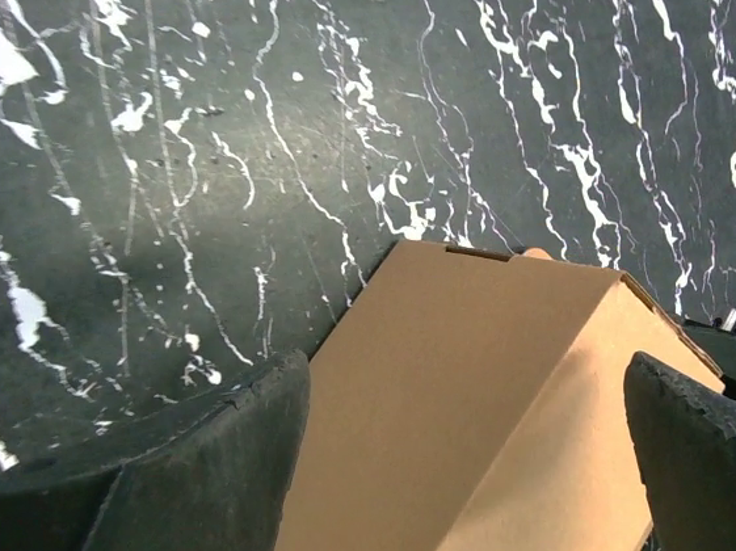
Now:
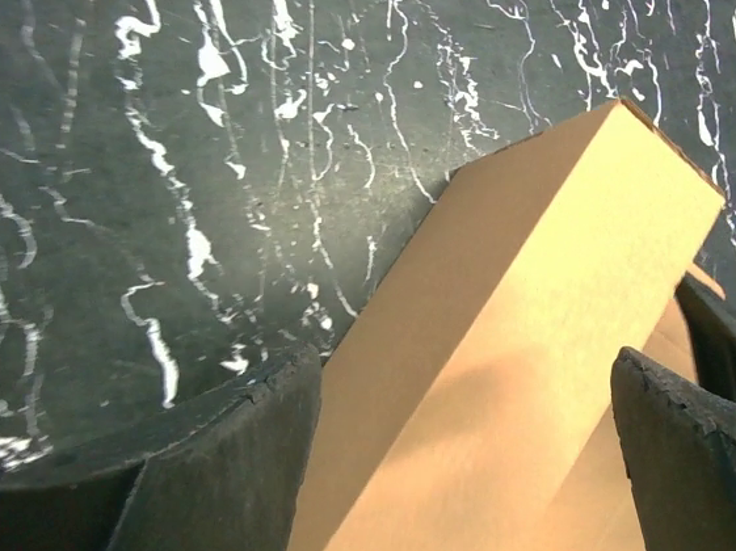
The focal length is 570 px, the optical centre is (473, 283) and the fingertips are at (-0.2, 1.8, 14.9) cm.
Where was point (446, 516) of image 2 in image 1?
out of view
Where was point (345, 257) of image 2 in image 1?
[229, 296]
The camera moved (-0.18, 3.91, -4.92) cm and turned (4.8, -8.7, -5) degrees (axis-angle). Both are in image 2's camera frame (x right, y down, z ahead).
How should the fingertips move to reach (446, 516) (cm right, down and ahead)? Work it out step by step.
In image 1: out of view, so can't triangulate
Depth by eye ≈ 18.7 cm
Right of the camera = (x - centre x) × depth / focal length = (446 - 473) × 18.7 / 570 = -0.9 cm
Down from the camera = (y - centre y) × depth / focal length = (516 - 283) × 18.7 / 570 = 7.6 cm
From the fingertips = (right, down, depth) - fingertips = (-0.9, 7.6, 18.7) - (-0.2, 1.8, 14.9) = (-0.7, 5.8, 3.8) cm
If I closed now, would that point be between the fingertips? no
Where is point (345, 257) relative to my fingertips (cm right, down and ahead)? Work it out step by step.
In image 1: (229, 296)
Lens distortion: small
Corrected for the turn = (229, 296) rotated by (-4.8, 8.7, 5) degrees = (323, 325)
Disparity in y = 325 - 257 = 68 px
Pixels from centre = 325 - 283 = 42 px
Depth = (focal length × move down - pixels from centre × move ahead) / disparity = (570 × 3.91 - 42 × (-4.92)) / 68 = (2228.7 - (-206.64)) / 68 = 2435.34 / 68 = 35.8 cm
Right of the camera = (x - centre x) × depth / focal length = (345 - 473) × 35.8 / 570 = -8.0 cm
Down from the camera = (y - centre y) × depth / focal length = (257 - 283) × 35.8 / 570 = -1.6 cm
From the fingertips = (right, down, depth) - fingertips = (-8.0, -1.6, 35.8) - (-0.2, 1.8, 14.9) = (-7.8, -3.4, 20.9) cm
If I closed now, would that point be between the fingertips? no
